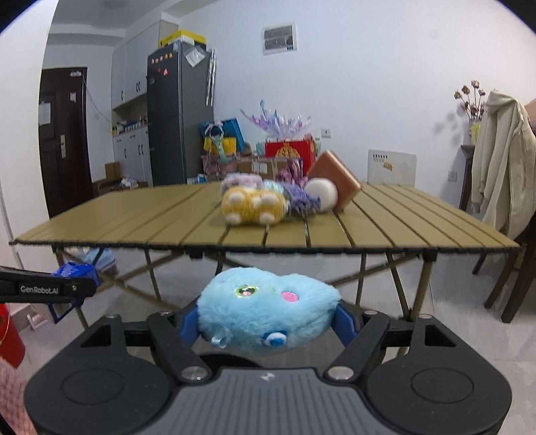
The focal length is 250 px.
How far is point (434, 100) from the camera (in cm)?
149.8
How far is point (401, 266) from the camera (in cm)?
121.8
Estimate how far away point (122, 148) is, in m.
2.890
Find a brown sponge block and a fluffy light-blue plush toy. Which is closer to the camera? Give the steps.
Brown sponge block: at (338, 177), depth ≈ 42.9 cm
Fluffy light-blue plush toy: at (265, 315), depth ≈ 10.7 cm
Comparison: 10.7 < 42.9
Closer to the camera: fluffy light-blue plush toy
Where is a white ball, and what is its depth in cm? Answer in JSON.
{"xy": [322, 194], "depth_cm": 42.4}
